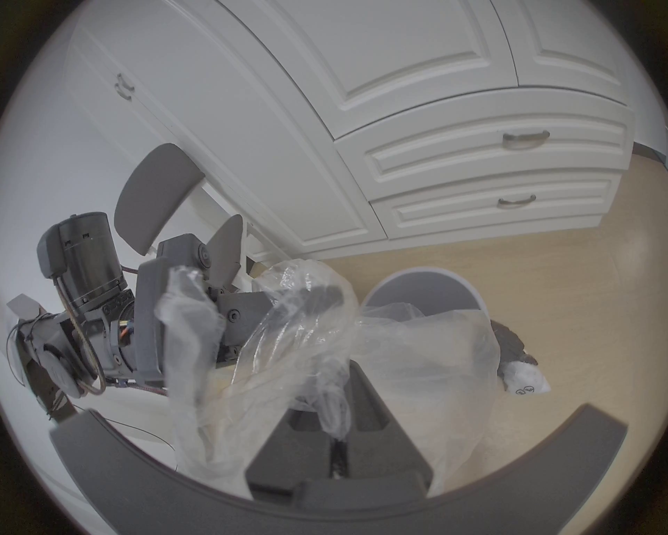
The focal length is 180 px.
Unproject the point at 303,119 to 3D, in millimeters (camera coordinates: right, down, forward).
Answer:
(-64, -318, 317)

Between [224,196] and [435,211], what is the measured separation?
0.707 metres

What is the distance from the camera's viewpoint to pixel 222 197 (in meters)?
0.514

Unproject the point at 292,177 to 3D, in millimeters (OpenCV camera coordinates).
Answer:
(-115, -252, 464)

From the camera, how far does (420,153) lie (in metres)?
0.314

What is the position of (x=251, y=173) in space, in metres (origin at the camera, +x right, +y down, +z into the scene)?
(-0.248, -0.283, 0.475)

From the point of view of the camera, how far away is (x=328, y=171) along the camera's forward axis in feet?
1.397

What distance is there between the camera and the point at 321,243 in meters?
0.715

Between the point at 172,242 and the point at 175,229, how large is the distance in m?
0.891

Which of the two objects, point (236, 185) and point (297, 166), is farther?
point (236, 185)

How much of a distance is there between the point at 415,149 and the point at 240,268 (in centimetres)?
42.5

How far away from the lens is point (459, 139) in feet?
0.849

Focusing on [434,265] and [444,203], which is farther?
[434,265]

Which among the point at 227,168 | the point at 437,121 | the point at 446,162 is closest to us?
the point at 437,121

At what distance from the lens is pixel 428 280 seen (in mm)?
318

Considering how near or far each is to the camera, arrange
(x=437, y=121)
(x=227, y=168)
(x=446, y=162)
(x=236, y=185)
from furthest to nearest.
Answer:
1. (x=236, y=185)
2. (x=227, y=168)
3. (x=446, y=162)
4. (x=437, y=121)

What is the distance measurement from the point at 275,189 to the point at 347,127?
0.291 m

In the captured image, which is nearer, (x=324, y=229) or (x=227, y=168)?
(x=227, y=168)

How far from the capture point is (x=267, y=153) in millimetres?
407

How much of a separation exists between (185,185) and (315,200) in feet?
1.362

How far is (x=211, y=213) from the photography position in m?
0.710

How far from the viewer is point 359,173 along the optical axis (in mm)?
399

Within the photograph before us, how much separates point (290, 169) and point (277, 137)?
0.095m
